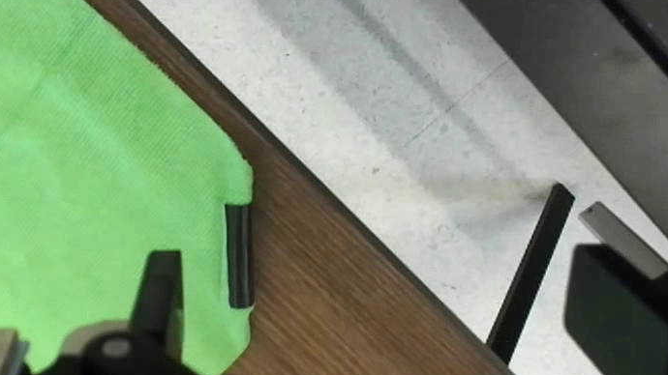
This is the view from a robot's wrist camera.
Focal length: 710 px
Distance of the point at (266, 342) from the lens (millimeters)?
327
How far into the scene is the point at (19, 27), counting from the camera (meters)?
0.288
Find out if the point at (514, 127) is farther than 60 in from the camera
No
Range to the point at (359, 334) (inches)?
12.8
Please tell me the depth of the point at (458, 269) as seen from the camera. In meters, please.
1.048
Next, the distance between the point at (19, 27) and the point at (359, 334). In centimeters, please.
20.0
